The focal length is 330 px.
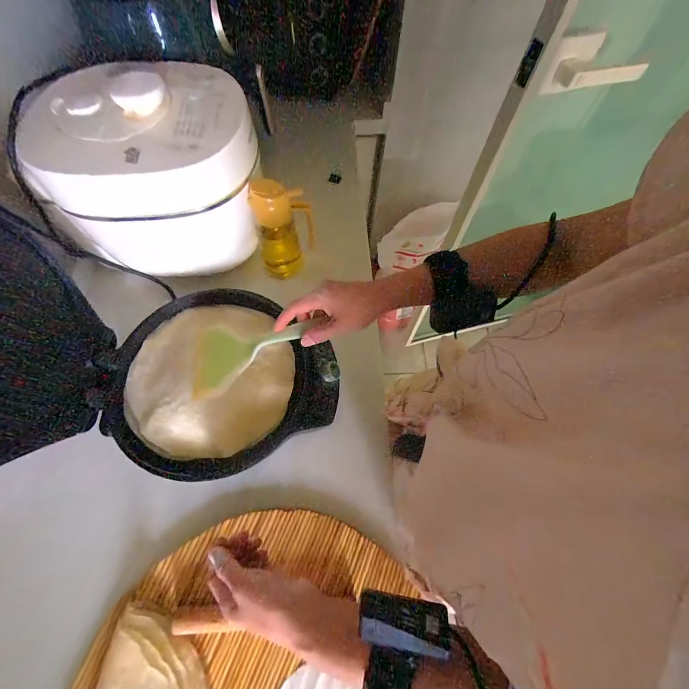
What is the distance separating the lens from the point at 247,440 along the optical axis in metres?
0.451

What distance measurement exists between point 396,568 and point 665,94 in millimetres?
1000

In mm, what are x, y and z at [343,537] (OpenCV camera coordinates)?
(-3, 255, 444)

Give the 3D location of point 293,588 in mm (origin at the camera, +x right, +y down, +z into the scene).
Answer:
(-48, 226, 310)

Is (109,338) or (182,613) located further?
(109,338)

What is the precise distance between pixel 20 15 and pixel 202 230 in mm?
572

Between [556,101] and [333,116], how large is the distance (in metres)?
0.487

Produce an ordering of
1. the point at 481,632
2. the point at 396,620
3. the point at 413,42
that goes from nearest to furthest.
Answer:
the point at 481,632 < the point at 396,620 < the point at 413,42

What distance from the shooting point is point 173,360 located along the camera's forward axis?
1.595 feet

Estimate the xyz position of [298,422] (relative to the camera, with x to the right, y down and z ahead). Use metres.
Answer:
(-0.069, 0.113, 0.483)

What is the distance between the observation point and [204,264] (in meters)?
0.574

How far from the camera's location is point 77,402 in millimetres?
434

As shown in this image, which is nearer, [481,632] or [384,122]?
[481,632]

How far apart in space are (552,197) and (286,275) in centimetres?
74.9

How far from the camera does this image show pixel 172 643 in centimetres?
37.8

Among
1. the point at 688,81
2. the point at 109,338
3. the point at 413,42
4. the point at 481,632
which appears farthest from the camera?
the point at 688,81

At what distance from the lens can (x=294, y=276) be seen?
648 millimetres

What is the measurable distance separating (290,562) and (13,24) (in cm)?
106.3

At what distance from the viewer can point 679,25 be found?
0.541 m

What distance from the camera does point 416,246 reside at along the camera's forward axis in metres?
1.019

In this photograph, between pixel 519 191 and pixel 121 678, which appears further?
pixel 519 191

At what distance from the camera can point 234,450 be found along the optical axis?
0.444 metres

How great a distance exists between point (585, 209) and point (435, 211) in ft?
1.297
